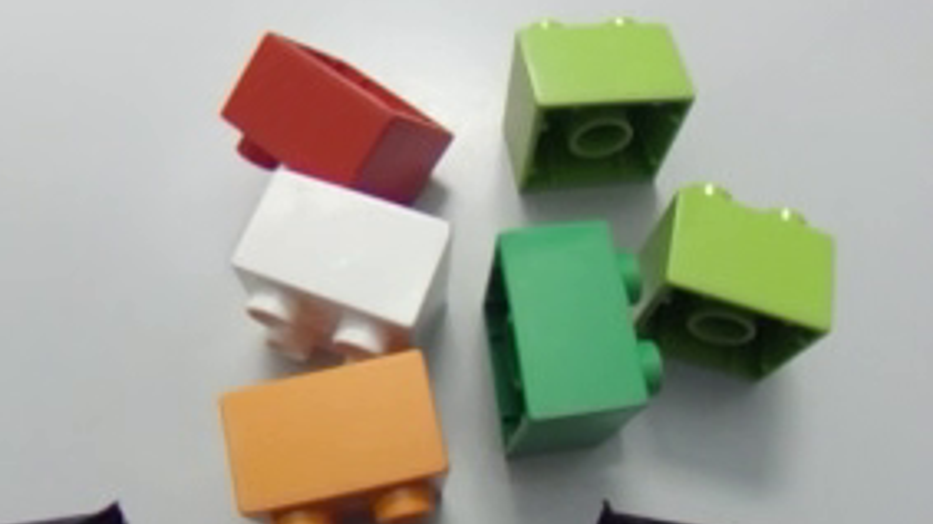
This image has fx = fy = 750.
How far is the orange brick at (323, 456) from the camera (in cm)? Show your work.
True span ≈ 3.1 cm
Edge pixels: (234, 476), (440, 431)
Apparent span = √((440 - 234)² + (476 - 431)²) = 211 px
Distance from the camera = focal length × true span / apparent span = 750 × 3.1 / 211 = 11.0 cm
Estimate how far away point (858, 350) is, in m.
0.14
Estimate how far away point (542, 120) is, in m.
0.13
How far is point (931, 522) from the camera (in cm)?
12.3
